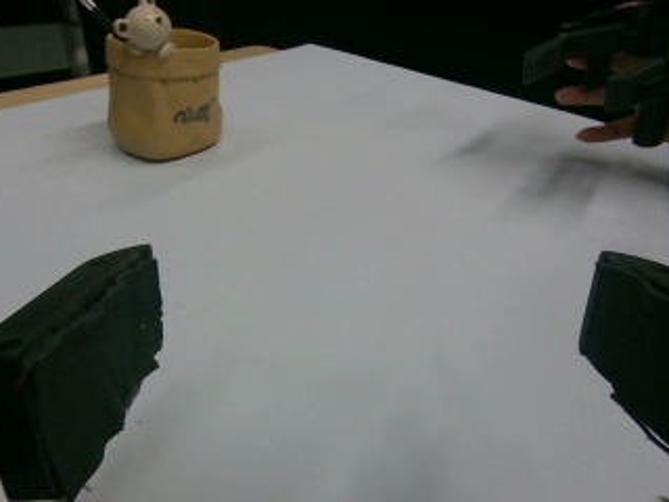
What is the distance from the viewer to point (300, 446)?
0.551 feet

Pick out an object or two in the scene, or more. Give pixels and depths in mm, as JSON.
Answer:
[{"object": "pot", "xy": [164, 93], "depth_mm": 306}]

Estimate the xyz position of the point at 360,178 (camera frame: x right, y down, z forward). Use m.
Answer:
(0.020, -0.056, 0.353)

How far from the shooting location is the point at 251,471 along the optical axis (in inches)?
6.22

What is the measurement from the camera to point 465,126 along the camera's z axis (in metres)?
0.482

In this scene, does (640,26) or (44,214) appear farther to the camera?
(640,26)

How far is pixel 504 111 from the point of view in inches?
21.47

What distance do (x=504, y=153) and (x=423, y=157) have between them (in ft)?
0.299

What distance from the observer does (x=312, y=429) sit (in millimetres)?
174

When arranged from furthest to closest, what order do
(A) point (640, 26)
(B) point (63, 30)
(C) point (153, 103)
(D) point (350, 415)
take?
1. (B) point (63, 30)
2. (A) point (640, 26)
3. (C) point (153, 103)
4. (D) point (350, 415)

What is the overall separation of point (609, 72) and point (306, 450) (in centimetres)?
39.2

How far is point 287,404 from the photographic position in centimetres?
18.2

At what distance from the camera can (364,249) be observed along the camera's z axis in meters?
0.277

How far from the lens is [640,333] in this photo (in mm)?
78

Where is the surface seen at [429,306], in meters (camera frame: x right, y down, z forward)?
(0.050, 0.029, 0.241)

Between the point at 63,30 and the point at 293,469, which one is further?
the point at 63,30

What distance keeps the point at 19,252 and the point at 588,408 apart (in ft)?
0.943

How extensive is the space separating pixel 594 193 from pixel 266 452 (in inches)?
13.85
